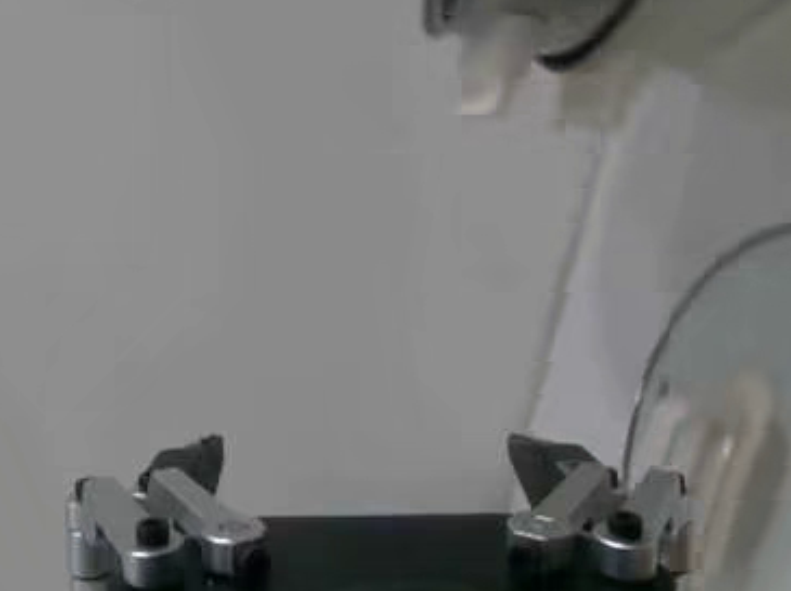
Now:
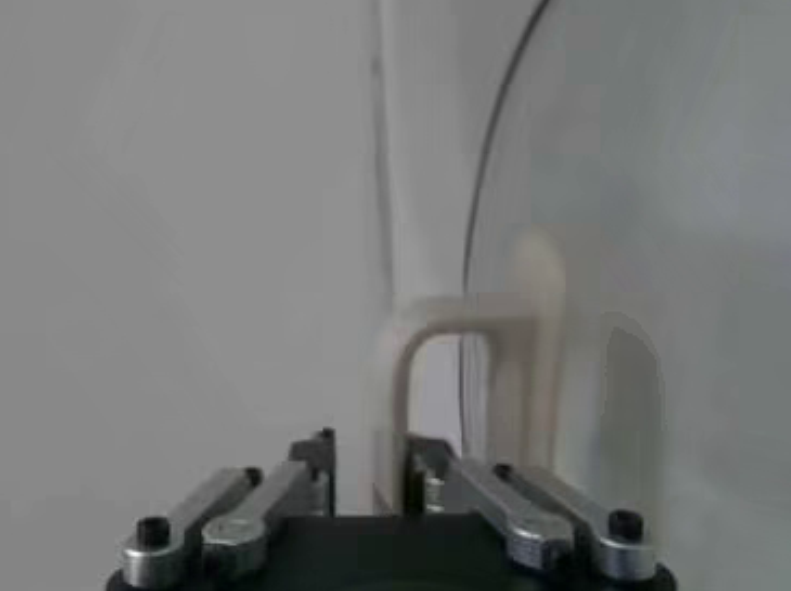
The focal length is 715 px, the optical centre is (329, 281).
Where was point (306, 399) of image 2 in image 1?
[463, 403]
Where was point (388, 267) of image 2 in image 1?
[551, 325]
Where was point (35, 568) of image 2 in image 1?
[239, 466]
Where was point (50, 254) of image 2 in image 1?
[322, 250]
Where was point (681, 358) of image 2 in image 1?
out of view
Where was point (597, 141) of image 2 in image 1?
[772, 318]
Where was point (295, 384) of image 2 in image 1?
[459, 390]
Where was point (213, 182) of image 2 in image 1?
[448, 231]
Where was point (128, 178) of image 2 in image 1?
[391, 213]
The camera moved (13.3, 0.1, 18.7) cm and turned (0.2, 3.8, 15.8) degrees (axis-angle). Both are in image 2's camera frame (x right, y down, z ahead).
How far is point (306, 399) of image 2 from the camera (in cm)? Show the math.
In image 1: (463, 403)
Lens distortion: small
Without the rotation = (463, 403) rotated by (-0.2, -3.8, -15.8) degrees = (443, 370)
Shift in x = 443 - 306 = 137 px
Pixels from centre = 443 - 329 = 114 px
Depth = (focal length · move right - pixels from centre · move ahead) / shift = (715 · 13.3 - 114 · 18.7) / 137 = (9509.5 - 2131.8) / 137 = 7377.7 / 137 = 53.9 cm
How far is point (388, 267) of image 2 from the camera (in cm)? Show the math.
In image 1: (551, 325)
Lens distortion: small
Without the rotation = (551, 325) rotated by (-0.2, -3.8, -15.8) degrees = (504, 272)
Shift in x = 504 - 388 = 116 px
Pixels from centre = 504 - 329 = 175 px
Depth = (focal length · move right - pixels from centre · move ahead) / shift = (715 · 13.3 - 175 · 18.7) / 116 = (9509.5 - 3272.5) / 116 = 6237 / 116 = 53.8 cm
